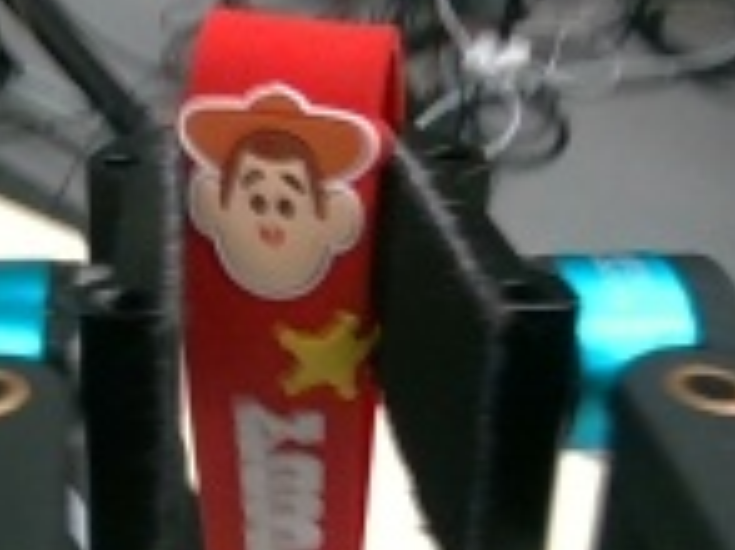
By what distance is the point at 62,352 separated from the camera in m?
0.077

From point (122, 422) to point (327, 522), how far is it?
0.060m

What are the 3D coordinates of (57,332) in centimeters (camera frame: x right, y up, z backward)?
(-2.3, -0.4, -7.7)

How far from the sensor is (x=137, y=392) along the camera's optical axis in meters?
0.076

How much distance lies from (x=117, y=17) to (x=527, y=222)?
0.693 meters

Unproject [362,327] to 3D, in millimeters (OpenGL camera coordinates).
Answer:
(-1, -5, -107)

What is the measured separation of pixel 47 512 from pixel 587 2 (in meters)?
1.568

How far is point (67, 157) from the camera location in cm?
137.4

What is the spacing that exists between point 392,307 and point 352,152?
15 millimetres

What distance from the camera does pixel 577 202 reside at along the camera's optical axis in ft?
4.360

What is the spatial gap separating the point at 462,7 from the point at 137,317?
4.898ft

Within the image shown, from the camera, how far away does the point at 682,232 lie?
1.304 metres

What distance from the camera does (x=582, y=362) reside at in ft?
0.269

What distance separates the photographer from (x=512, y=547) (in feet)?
0.284

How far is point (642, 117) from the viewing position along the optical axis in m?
1.424

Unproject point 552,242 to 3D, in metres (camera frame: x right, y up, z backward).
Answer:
(0.202, 0.039, -1.292)

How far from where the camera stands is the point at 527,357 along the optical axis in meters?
0.079

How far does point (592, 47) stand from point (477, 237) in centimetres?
146.9
